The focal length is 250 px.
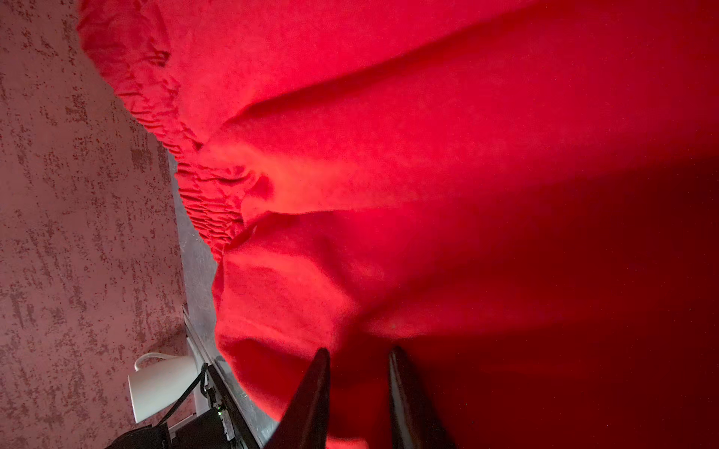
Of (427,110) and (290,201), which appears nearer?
(427,110)

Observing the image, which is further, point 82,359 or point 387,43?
point 82,359

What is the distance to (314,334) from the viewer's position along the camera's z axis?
104 mm

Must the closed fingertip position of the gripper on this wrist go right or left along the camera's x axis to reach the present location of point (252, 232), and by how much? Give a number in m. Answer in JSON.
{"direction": "left", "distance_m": 0.045}

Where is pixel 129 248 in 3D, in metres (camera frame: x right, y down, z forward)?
(-0.451, 0.057, 0.503)

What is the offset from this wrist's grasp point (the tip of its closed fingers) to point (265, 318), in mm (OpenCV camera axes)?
(-38, -9, 16)

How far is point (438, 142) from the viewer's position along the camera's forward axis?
0.062m

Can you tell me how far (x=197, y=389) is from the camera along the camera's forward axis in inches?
21.28

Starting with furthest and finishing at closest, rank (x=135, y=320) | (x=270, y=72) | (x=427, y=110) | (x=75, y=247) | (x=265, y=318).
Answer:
1. (x=135, y=320)
2. (x=75, y=247)
3. (x=265, y=318)
4. (x=270, y=72)
5. (x=427, y=110)

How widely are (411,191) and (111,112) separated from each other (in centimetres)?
62.6

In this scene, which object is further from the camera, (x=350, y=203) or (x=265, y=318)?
(x=265, y=318)

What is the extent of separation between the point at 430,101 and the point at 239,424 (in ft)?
1.416

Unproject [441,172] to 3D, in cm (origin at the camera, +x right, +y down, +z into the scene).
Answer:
(2.2, -1.1, 6.6)

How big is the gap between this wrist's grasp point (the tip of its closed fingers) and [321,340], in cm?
1.6

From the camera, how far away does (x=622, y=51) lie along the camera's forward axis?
0.045 metres

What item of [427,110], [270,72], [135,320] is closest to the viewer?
[427,110]

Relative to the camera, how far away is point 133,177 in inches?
19.41

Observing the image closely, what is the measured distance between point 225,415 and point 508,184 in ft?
1.463

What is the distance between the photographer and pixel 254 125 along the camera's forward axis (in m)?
0.086

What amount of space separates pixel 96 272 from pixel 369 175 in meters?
0.642

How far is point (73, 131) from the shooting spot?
0.429m

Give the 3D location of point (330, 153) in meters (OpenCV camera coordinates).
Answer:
(-0.007, -0.018, 0.075)

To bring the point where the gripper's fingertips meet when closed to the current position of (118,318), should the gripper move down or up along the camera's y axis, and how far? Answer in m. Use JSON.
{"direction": "down", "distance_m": 0.139}

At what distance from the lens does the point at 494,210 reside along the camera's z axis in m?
0.067

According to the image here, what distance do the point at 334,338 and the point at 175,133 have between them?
4.72 inches

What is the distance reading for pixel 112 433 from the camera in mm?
525

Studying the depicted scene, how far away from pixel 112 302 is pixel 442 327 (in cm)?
66.6
